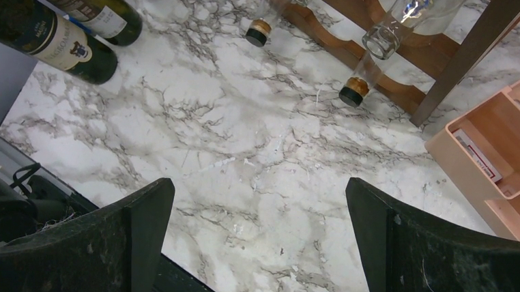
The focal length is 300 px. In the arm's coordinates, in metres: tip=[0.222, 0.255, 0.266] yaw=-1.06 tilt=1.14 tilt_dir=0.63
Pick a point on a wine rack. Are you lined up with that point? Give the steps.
Wine rack: pixel (445, 58)
Spot straight below the gripper: (318, 207)
Gap right in the image ≈ 0.125 m
Gap up in the image ≈ 0.108 m
Image right, in the arm's axes = (cos(yaw), sin(yaw)) = (cos(-1.06), sin(-1.06)) = (0.489, -0.872)
Image up, in the arm's axes = (-sin(yaw), cos(yaw)) = (0.872, 0.489)
Move = gap right · image right + gap up · image up = 0.125 · (0.489, -0.872) + 0.108 · (0.872, 0.489) = (0.155, -0.056) m
Goal = tip + move = (0.222, 0.255) + (0.155, -0.056) = (0.377, 0.199) m
Length of the move = √(0.155² + (-0.056)²) = 0.165 m
Lined up (within 0.02 m)? 0.165 ≥ 0.02, so no
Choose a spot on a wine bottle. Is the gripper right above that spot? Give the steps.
Wine bottle: pixel (19, 22)
Spot straight below the gripper: (318, 207)
Gap right in the image ≈ -0.342 m
Gap up in the image ≈ 0.227 m
Image right, in the arm's axes = (cos(yaw), sin(yaw)) = (cos(-1.06), sin(-1.06)) = (0.489, -0.872)
Image up, in the arm's axes = (-sin(yaw), cos(yaw)) = (0.872, 0.489)
Move = gap right · image right + gap up · image up = -0.342 · (0.489, -0.872) + 0.227 · (0.872, 0.489) = (0.031, 0.409) m
Goal = tip + move = (0.222, 0.255) + (0.031, 0.409) = (0.253, 0.664) m
Length of the move = √(0.031² + 0.409²) = 0.410 m
Lined up (within 0.02 m)? 0.410 ≥ 0.02, so no
